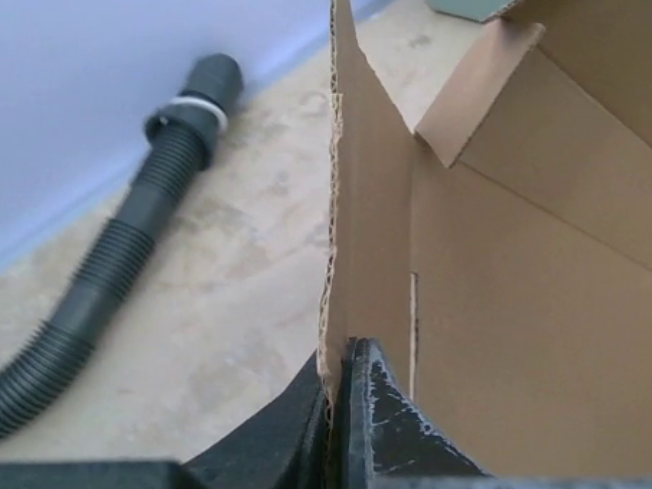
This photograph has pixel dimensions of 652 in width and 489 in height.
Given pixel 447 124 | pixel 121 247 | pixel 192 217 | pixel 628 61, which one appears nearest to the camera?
pixel 447 124

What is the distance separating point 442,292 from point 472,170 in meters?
0.062

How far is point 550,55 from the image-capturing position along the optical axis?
256 mm

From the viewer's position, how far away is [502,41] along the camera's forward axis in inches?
9.45

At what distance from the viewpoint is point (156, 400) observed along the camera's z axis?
49.2cm

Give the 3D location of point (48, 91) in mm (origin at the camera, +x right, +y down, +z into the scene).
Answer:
(-240, -133, 563)

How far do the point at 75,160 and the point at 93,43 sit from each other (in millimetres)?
116

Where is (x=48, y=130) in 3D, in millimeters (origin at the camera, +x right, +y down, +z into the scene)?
(-249, -103, 584)

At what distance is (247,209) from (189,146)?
0.077 m

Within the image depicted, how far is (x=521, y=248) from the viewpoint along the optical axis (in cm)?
27.7

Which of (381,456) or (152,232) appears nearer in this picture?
(381,456)

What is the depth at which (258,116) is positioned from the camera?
2.063 ft

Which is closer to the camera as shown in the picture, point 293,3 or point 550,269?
point 550,269

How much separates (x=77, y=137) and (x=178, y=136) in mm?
107

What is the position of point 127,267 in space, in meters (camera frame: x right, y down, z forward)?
(-0.162, 0.019, 0.529)

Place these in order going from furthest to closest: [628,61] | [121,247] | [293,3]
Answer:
[293,3] > [121,247] > [628,61]

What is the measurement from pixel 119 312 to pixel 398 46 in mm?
374

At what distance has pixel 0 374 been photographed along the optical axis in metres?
0.493

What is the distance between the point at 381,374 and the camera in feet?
0.405

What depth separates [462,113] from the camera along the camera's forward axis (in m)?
0.236

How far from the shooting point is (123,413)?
1.618 ft

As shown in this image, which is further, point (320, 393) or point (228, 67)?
point (228, 67)

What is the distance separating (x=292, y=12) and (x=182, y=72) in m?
0.132
